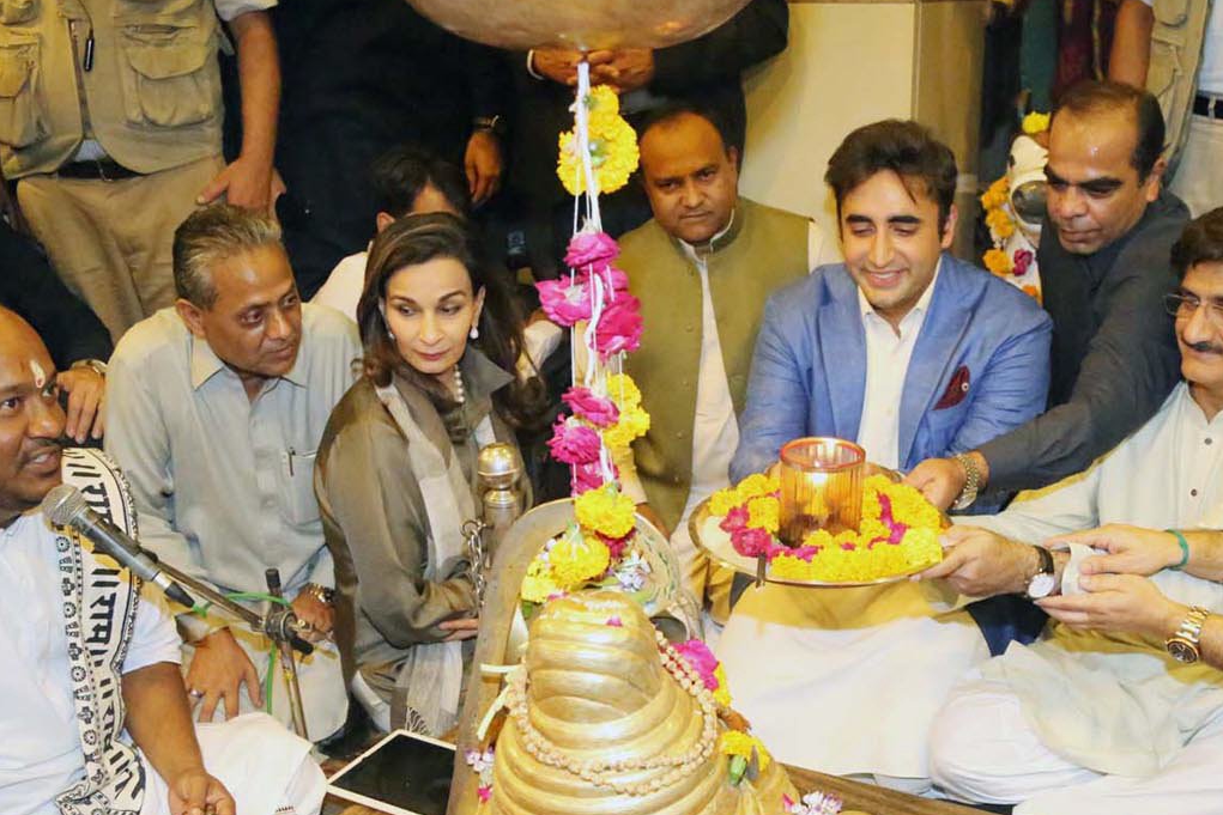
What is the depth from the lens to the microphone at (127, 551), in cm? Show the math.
Opposite edges: (50, 492), (187, 610)
Actual size parallel to the image plane ~ 34.3 cm
Size in the image = sqrt((187 - 50)**2 + (610 - 492)**2) = 181 px
Focal length ~ 1450 px
Depth = focal length * actual size / size in the image = 1450 * 34.3 / 181 = 274.8 cm
